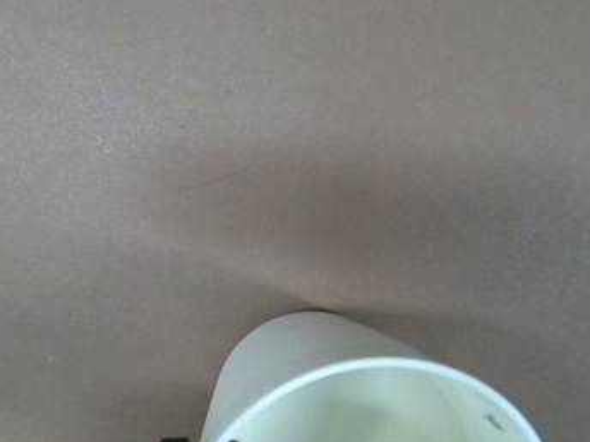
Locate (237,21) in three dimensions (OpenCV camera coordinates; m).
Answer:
(-0.018, -0.061, 0.204)

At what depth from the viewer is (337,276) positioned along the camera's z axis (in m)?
0.211

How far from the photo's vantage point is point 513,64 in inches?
8.22

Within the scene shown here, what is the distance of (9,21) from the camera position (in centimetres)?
20.1

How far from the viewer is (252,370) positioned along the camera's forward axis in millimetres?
158

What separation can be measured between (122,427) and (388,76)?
14.0 cm

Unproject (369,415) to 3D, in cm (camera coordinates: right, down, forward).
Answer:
(2.4, 6.2, 21.2)

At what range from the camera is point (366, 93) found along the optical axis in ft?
0.680

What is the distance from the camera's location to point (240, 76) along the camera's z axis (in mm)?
205

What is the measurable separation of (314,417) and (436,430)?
0.137ft

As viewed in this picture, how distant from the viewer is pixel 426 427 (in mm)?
196

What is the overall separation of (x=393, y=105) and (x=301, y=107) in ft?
0.093

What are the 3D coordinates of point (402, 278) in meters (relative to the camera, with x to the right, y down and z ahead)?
(0.033, 0.018, 0.212)

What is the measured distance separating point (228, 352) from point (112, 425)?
46mm

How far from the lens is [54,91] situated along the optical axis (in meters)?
0.203

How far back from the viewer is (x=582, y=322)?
21.6cm

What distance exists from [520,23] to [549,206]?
0.056 m

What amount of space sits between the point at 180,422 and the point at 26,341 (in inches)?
2.24
